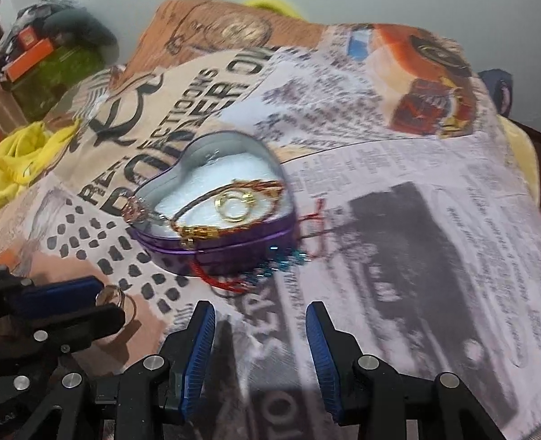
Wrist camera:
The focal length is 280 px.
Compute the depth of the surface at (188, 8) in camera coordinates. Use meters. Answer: 0.476 meters
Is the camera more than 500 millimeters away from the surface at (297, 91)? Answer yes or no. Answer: No
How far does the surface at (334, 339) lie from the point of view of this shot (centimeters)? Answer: 8.8 centimeters
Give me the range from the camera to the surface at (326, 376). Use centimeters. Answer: 7.7 centimeters
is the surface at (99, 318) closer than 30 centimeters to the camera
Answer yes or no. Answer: Yes
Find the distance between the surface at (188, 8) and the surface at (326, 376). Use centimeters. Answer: 69.4 centimeters
